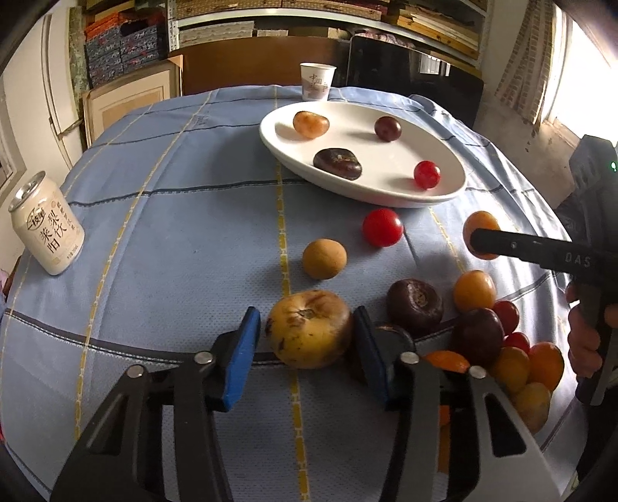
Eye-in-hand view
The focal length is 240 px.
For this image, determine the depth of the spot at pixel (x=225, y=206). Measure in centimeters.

20.5

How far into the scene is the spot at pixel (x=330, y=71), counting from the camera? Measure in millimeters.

369

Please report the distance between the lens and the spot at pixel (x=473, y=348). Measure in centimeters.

11.3

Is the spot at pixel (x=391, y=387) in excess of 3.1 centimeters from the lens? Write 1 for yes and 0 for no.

1

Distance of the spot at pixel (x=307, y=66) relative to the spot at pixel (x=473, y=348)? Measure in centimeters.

50.3

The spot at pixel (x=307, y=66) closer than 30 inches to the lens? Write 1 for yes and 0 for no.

1

